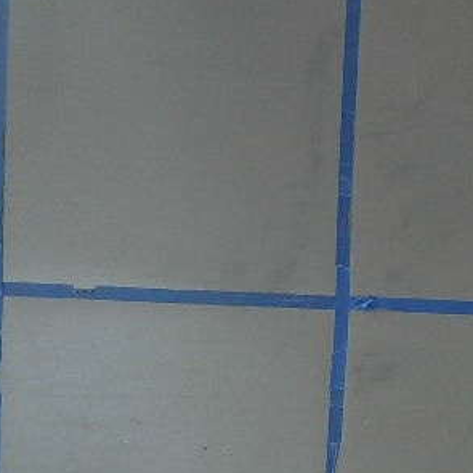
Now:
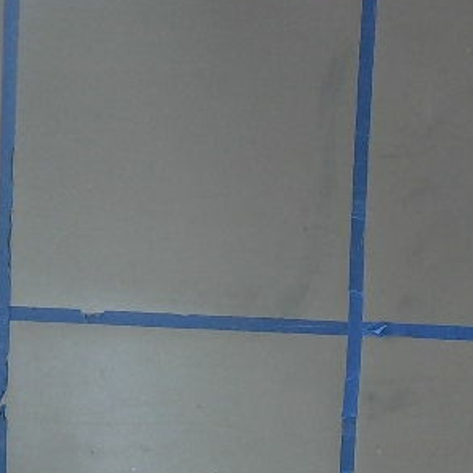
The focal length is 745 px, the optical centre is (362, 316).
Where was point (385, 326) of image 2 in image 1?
[372, 300]
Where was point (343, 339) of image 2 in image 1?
[331, 313]
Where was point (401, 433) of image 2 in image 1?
[388, 405]
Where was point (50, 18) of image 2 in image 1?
out of view
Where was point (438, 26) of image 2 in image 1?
[422, 6]
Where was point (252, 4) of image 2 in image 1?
out of view
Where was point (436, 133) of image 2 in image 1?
[421, 111]
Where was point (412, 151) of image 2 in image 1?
[398, 129]
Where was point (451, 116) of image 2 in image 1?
[435, 94]
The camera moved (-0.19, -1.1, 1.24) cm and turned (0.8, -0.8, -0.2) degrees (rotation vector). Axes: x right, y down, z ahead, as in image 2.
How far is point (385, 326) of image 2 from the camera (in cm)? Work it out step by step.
In image 1: (372, 300)
Lens distortion: small
Without the rotation = (372, 300) rotated by (-0.8, 0.8, 0.2) degrees = (382, 310)
Parallax in y = 310 - 326 = -16 px
Pixels from centre = 310 - 316 = -6 px
Depth = (focal length * move down - pixels from centre * move ahead) / parallax = (745 * (-1.1) - (-6) * 1.24) / (-16) = (-819.5 - (-7.44)) / (-16) = -812.06 / (-16) = 50.8 cm
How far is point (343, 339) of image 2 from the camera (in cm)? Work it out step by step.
In image 1: (331, 313)
Lens distortion: small
Without the rotation = (331, 313) rotated by (-0.8, 0.8, 0.2) degrees = (341, 323)
Parallax in y = 323 - 339 = -16 px
Pixels from centre = 323 - 316 = 7 px
Depth = (focal length * move down - pixels from centre * move ahead) / parallax = (745 * (-1.1) - 7 * 1.24) / (-16) = (-819.5 - 8.68) / (-16) = -828.18 / (-16) = 51.8 cm
